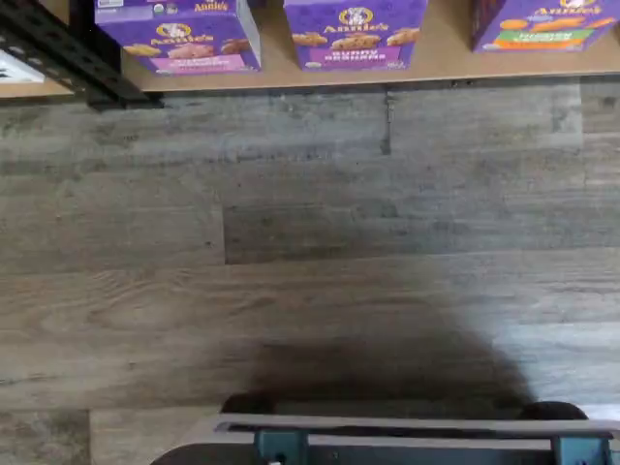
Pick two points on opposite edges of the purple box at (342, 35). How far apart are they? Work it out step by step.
Physical size ≈ 13.7 cm
Edge pixels: (293, 35), (418, 35)
Size in pixels = 418 - 293 = 125 px
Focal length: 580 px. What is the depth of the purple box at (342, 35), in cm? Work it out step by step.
Distance = focal length * physical size / size in pixels = 580 * 13.7 / 125 = 63.6 cm
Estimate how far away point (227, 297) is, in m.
0.83
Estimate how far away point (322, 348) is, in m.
0.81
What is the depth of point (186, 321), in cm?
82.8
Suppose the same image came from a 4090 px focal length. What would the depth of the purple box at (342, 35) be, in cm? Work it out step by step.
Distance = focal length * physical size / size in pixels = 4090 * 13.7 / 125 = 448.3 cm
